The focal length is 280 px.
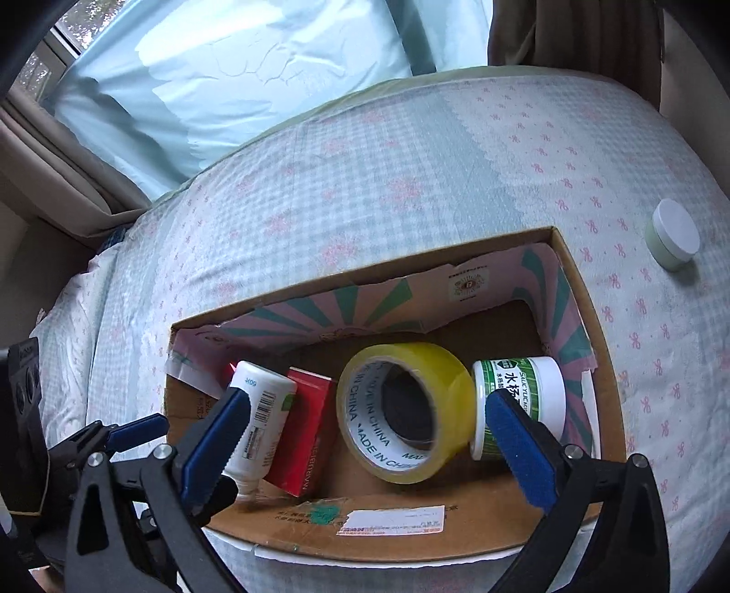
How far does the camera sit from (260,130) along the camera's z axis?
28.96 inches

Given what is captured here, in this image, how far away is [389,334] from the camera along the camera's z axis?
0.24 meters

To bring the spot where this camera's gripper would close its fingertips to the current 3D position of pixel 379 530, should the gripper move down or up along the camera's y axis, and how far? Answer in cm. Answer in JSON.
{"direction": "down", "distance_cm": 9.5}

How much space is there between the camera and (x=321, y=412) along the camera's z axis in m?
0.20

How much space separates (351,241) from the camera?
29.8 cm

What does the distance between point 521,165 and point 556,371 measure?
249mm

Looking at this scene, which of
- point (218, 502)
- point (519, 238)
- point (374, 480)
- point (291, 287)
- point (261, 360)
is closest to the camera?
point (218, 502)

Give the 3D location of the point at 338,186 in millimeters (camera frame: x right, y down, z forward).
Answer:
(-35, -165, 340)

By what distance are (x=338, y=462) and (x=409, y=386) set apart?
0.342ft

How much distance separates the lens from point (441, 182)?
28.7 centimetres

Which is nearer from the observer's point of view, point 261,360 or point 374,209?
point 261,360

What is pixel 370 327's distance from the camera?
229mm

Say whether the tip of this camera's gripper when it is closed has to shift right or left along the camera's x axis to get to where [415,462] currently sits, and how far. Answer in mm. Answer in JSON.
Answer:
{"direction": "right", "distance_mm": 32}

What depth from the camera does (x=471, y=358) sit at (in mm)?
215

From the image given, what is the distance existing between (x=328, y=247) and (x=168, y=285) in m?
0.33

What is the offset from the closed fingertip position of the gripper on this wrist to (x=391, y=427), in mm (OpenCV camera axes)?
(17, 45, 58)

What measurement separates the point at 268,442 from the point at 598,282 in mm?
320

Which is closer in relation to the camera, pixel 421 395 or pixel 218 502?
pixel 218 502

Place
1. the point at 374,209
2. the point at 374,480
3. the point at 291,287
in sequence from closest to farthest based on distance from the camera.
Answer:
the point at 291,287 < the point at 374,480 < the point at 374,209

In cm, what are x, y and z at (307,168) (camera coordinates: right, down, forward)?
(-8.7, -21.7, 37.6)

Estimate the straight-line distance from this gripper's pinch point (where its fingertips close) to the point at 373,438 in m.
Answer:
0.08

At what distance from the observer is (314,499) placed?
20.6 centimetres

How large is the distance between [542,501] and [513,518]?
7.9cm

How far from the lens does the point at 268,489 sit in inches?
8.97

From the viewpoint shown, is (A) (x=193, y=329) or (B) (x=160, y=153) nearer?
(A) (x=193, y=329)

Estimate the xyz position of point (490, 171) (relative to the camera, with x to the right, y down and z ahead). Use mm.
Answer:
(143, -163, 270)

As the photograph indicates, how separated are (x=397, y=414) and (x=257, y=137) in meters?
0.62
